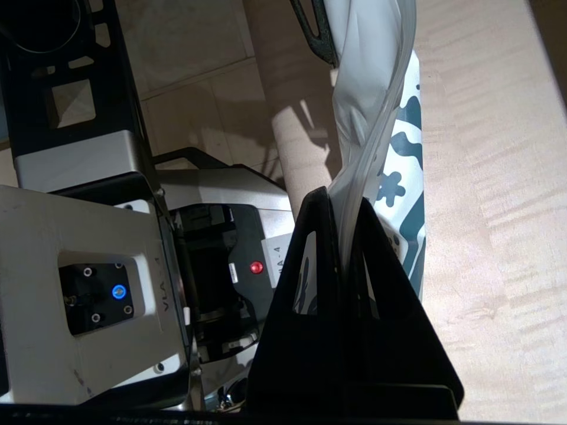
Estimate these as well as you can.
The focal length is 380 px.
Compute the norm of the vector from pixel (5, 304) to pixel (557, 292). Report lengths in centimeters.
About 33.1cm apart.
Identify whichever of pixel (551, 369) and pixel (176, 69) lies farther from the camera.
Pixel (176, 69).
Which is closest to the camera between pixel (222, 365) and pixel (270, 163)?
The closer one is pixel (222, 365).
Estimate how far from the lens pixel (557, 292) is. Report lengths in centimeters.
It's 24.4cm away.
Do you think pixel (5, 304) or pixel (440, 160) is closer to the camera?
pixel (5, 304)
